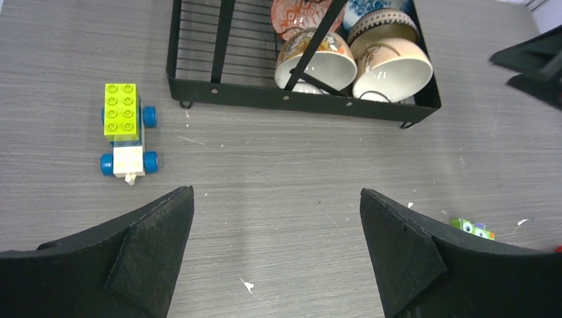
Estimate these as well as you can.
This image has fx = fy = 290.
I need to move sideways to line up with the rack @ (225, 44), and the move is 54 mm to the left.
With respect to the fingers, the reddish patterned bowl @ (297, 14) is located on the right.
Compared with the jaws, the plain cream bowl @ (391, 54) is off to the right.
